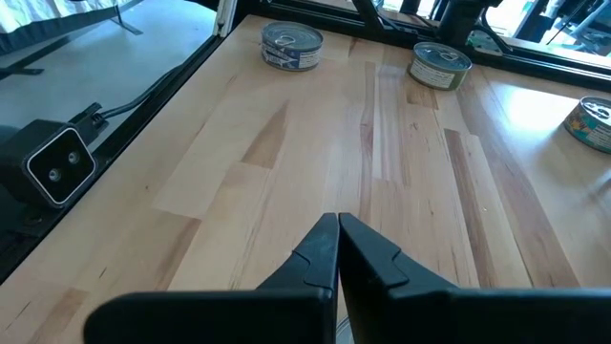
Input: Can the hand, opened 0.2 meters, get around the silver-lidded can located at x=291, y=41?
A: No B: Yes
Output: B: Yes
